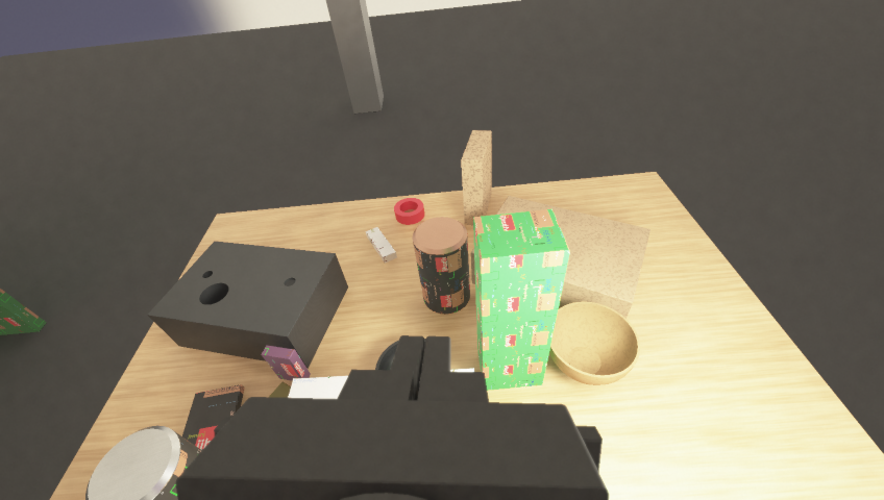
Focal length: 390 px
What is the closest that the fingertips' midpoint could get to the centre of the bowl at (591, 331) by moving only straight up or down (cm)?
21.0 cm

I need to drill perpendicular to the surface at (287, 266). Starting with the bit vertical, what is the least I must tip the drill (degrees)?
0°

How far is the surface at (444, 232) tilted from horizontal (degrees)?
0°

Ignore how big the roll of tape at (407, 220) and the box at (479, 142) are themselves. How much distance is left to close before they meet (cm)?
7.4 cm

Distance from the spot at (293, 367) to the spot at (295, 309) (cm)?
6.5 cm

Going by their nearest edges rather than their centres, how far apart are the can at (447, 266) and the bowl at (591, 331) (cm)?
11.4 cm

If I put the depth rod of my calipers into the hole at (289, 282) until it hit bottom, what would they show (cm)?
0.4 cm

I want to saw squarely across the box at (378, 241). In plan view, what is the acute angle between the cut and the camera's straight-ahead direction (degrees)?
60°

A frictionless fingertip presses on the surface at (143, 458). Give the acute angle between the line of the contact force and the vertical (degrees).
0°

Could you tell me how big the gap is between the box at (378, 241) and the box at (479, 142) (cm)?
12.9 cm

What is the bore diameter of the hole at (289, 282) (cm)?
1.4 cm

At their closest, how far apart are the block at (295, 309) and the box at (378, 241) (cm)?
6.6 cm

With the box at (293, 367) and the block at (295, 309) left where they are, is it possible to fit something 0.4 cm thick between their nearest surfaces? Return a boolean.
true

